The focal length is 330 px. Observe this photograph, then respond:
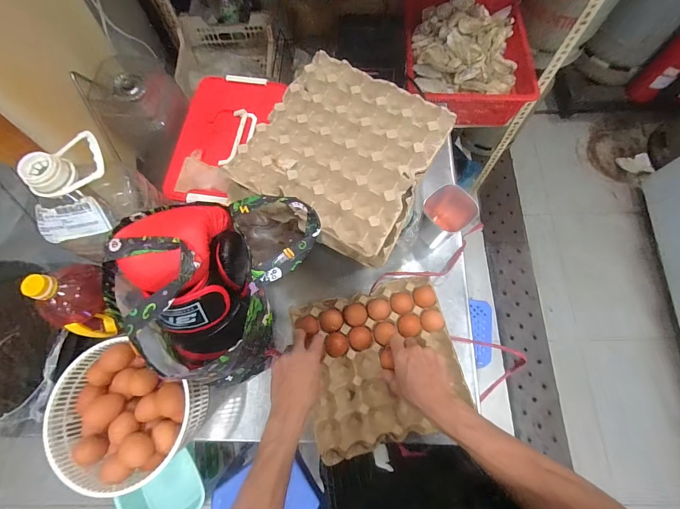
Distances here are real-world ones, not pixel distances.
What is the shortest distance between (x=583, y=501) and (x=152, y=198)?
71.5 centimetres

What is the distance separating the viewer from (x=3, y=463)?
1323 millimetres

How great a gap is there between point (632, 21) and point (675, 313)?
1224 millimetres

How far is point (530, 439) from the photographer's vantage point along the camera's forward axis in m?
1.264

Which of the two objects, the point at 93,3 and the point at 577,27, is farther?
the point at 577,27

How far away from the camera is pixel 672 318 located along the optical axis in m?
1.369

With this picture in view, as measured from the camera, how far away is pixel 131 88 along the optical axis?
0.625 m

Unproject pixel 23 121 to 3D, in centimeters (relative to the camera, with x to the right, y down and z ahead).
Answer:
(-43.9, -18.4, 45.2)

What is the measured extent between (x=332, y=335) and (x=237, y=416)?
243mm

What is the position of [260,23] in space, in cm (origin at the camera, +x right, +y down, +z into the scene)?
(-27.3, -79.0, 111.1)

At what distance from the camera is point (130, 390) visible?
529 mm

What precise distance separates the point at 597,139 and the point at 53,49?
2.189 metres

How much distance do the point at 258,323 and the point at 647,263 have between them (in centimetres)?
176.7

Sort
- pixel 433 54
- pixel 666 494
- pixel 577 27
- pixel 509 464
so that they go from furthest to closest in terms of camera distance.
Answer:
1. pixel 666 494
2. pixel 433 54
3. pixel 577 27
4. pixel 509 464

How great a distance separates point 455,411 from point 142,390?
49.0 centimetres

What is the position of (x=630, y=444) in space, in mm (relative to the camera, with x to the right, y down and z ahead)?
(1128, 738, 1265)

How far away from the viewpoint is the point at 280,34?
1.099 m

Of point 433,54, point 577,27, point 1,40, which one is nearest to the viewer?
point 1,40

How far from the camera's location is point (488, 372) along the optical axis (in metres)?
1.174

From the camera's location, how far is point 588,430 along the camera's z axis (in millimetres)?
1305

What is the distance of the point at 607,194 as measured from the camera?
5.155 ft

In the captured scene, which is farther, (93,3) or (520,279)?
(520,279)

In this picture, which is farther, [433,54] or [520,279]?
[520,279]
